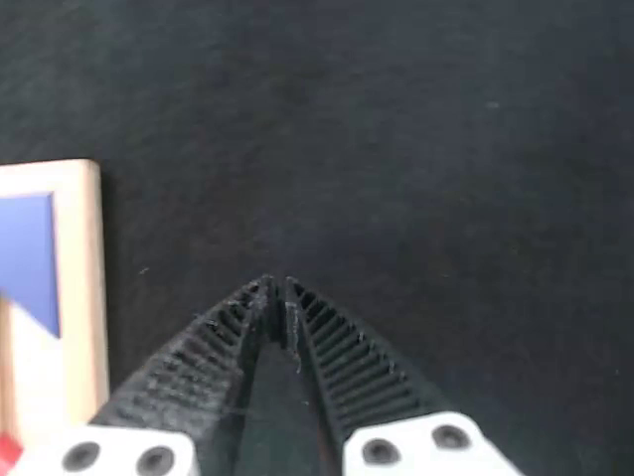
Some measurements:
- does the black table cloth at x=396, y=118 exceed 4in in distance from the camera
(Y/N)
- Y.
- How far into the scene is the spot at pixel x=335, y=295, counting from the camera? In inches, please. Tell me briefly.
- 6.1in.
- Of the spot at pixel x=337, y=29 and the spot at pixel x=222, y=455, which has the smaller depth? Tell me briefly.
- Looks like the spot at pixel x=222, y=455.
